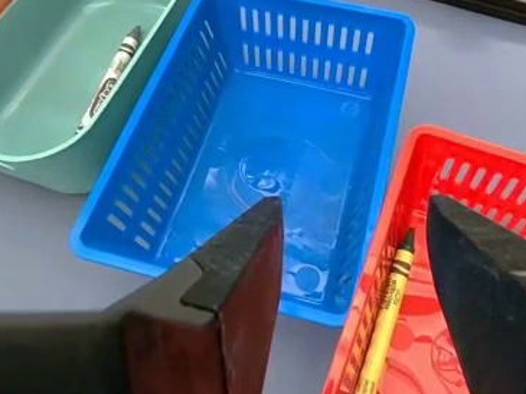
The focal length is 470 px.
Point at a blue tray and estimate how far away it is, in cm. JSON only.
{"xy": [264, 119], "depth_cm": 26.8}
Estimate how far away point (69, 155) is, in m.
0.201
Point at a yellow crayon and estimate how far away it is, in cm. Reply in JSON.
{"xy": [376, 357], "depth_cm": 19.8}
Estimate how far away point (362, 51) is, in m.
0.253
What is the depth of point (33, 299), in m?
0.219
